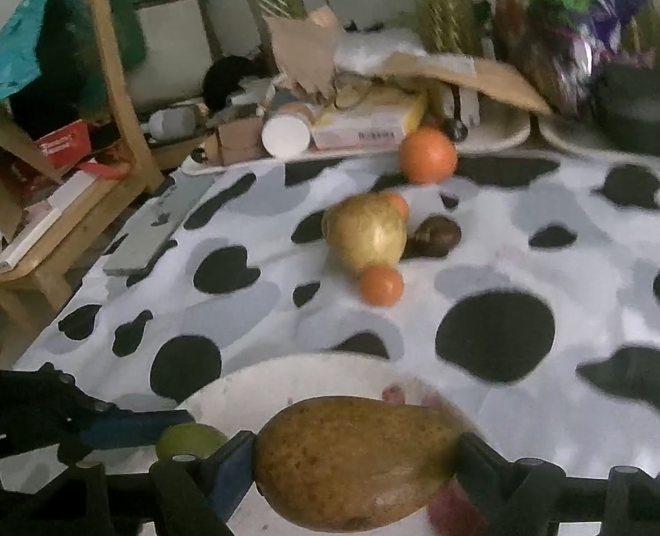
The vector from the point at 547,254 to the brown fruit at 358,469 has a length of 9 in.
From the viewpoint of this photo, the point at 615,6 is 12 in away.
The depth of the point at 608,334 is 8 in.
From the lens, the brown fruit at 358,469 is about 4 in away.
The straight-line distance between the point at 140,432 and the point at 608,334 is 10 in.
